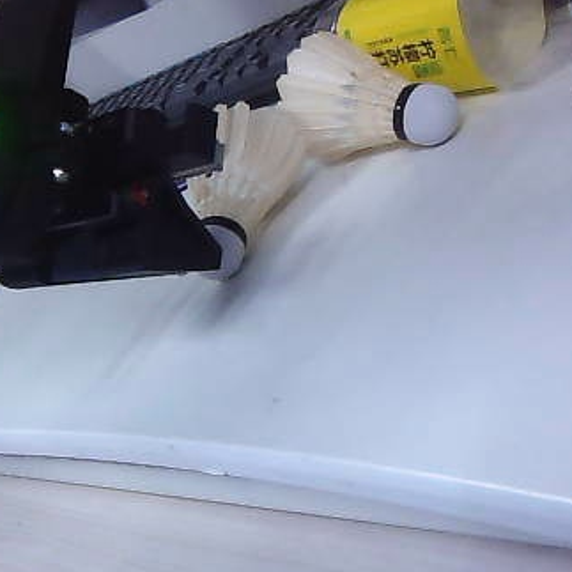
How long would a straight line from the shuttlecock located at column 351, row 105 to the dark keyboard located at column 241, row 69 be?

Estimated: 22.8 cm.

Compare the dark keyboard located at column 241, row 69 with the shuttlecock located at column 351, row 105: which one is closer to the camera?

Pretty sure it's the shuttlecock.

how long the shuttlecock located at column 351, row 105 in real life

Roughly 8.0 cm at its longest.

